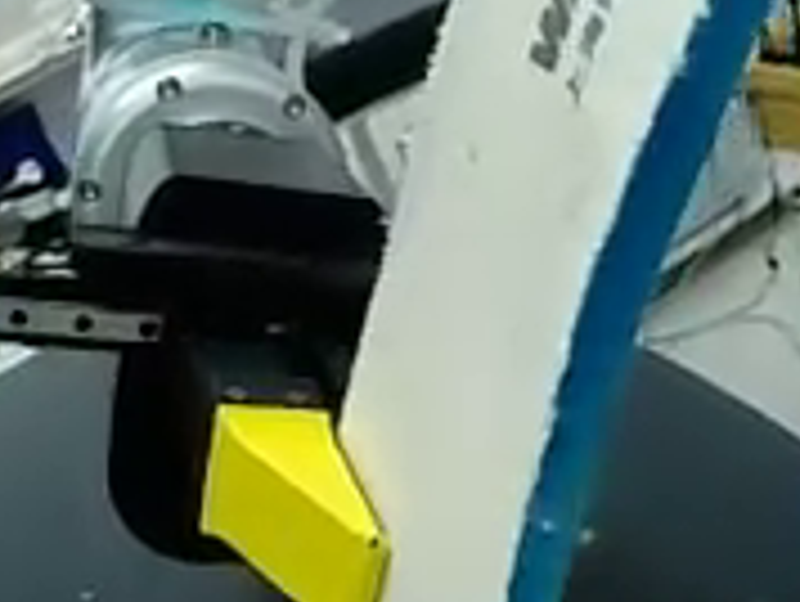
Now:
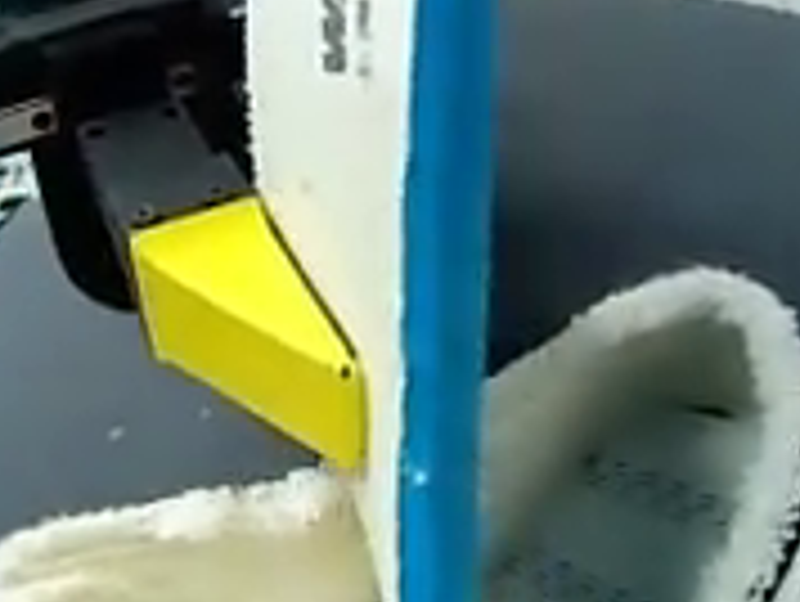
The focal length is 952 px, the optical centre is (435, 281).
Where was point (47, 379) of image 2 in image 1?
[36, 521]
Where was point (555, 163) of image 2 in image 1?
hidden
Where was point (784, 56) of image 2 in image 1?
[753, 467]
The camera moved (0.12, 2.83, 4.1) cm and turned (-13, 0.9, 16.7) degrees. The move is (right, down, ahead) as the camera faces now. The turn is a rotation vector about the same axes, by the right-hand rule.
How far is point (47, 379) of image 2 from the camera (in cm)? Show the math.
In image 1: (36, 521)
Lens distortion: too large to triangulate
Estimated depth ≈ 40.6 cm
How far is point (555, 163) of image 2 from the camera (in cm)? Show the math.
In image 1: hidden, so can't triangulate
Estimated depth ≈ 29.0 cm
